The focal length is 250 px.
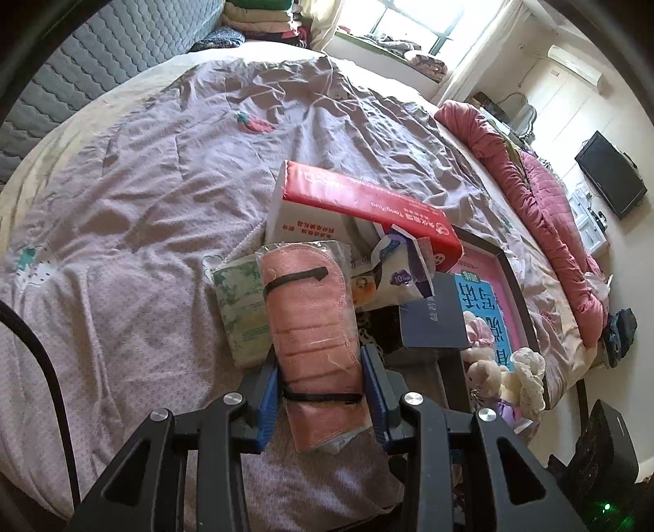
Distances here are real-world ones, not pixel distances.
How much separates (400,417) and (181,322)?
156mm

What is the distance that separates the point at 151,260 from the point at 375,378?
19.5 cm

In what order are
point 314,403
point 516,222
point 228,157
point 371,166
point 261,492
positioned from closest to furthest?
point 314,403, point 261,492, point 228,157, point 371,166, point 516,222

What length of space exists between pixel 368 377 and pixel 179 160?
1.010 ft

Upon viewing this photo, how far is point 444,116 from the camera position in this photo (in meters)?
0.905

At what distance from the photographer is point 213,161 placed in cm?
25.8

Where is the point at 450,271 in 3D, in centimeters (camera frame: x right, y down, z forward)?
(16.9, -1.9, 30.9)

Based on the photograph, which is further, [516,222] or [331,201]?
[516,222]

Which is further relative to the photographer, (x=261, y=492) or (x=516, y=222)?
(x=516, y=222)

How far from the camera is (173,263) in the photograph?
0.181 meters

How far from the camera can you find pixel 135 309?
5.85 inches

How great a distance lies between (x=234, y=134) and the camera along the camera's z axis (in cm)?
31.0

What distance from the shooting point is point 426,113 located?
0.644 metres

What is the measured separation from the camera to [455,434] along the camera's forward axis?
0.201ft

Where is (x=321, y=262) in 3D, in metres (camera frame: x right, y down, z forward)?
(-0.001, -0.011, 0.116)

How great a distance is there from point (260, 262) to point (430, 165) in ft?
1.871

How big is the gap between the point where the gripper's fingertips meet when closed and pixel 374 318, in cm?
7.7

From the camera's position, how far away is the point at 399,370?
217 mm

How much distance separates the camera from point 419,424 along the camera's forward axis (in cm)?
6.4

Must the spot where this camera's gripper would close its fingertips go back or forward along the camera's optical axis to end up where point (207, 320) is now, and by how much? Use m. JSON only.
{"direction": "forward", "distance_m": 0.038}

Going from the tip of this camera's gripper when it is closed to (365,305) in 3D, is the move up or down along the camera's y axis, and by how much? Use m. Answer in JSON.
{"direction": "up", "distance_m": 0.021}

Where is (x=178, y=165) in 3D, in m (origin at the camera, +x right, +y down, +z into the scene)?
(-0.174, -0.144, 0.236)

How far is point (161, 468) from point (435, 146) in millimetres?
777

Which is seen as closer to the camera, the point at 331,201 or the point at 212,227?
the point at 331,201

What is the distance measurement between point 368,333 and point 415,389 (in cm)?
8.5

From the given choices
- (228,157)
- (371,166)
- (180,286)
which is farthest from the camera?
(371,166)

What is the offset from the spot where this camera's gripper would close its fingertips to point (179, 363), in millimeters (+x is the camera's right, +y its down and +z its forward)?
(-99, 18, 15)
